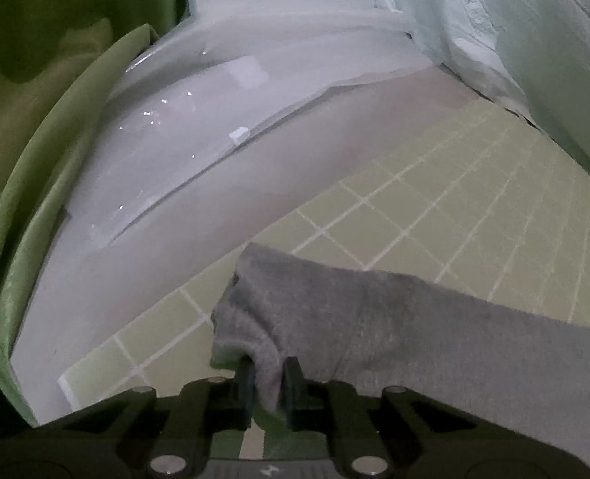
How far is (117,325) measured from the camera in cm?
16.6

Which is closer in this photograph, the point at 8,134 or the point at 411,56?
the point at 8,134

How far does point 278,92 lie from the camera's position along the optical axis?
0.321m

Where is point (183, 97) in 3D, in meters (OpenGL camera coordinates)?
(-0.100, 0.134, -0.284)

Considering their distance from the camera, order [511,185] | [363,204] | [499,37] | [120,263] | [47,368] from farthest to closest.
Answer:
[499,37] → [511,185] → [363,204] → [120,263] → [47,368]

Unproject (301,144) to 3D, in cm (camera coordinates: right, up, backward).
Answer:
(0.7, 8.2, -28.1)

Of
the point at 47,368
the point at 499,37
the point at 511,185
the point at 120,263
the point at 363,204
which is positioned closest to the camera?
the point at 47,368

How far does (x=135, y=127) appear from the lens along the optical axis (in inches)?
10.05

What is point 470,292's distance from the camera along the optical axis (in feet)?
0.685

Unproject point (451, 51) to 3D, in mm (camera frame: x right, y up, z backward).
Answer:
(256, 308, -441)

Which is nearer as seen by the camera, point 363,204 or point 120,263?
point 120,263

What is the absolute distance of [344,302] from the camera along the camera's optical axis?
0.173 m

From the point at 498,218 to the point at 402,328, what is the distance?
169mm

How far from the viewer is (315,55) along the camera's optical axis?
0.376m

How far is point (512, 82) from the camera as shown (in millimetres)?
410

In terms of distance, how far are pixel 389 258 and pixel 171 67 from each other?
26.4 cm

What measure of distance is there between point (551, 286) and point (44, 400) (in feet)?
1.222

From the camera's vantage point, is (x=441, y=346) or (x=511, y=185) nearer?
(x=441, y=346)

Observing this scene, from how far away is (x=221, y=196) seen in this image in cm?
23.3

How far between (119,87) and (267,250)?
0.206m

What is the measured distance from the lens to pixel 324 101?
1.091 ft

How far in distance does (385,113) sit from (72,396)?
0.364 m

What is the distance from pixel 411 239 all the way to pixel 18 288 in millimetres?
267
